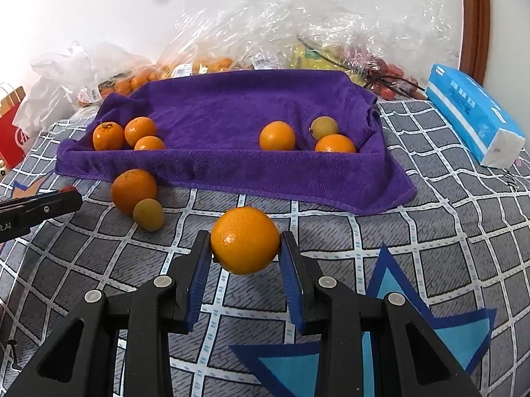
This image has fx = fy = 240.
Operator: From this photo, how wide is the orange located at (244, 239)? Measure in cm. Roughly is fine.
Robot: 3
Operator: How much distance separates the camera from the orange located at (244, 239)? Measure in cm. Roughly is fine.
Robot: 10
